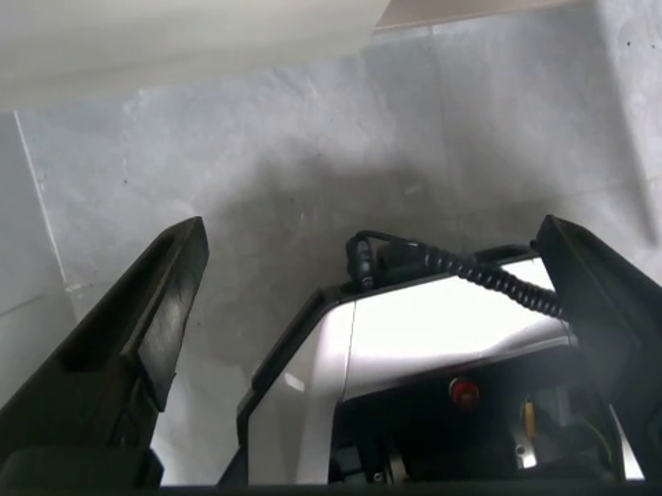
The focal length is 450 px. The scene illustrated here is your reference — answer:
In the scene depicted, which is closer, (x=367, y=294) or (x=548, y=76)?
(x=367, y=294)

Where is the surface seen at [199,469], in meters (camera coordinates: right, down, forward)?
(-0.213, 0.358, 0.723)

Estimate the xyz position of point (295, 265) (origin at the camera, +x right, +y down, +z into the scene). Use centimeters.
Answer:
(-5.0, 2.5, 64.4)

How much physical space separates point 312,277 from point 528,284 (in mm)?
318

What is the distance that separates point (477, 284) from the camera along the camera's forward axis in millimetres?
408

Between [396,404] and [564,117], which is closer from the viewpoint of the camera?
[396,404]

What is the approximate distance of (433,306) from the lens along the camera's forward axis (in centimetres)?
41.0

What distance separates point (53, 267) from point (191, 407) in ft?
0.929

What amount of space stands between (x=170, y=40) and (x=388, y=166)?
13.60 inches

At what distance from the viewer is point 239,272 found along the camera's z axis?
63.9 cm

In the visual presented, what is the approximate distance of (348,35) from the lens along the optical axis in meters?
0.430

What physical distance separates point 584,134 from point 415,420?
482 mm

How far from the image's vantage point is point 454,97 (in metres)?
0.606

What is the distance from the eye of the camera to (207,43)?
0.370 metres

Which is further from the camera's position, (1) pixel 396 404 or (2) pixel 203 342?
(2) pixel 203 342

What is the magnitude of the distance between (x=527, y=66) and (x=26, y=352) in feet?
2.368

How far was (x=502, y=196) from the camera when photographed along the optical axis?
0.649 meters

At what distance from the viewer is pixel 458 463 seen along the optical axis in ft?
1.564

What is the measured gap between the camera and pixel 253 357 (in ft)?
2.237

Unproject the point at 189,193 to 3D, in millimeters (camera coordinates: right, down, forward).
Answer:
(-188, -72, 603)

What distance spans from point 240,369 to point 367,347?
33.5 cm
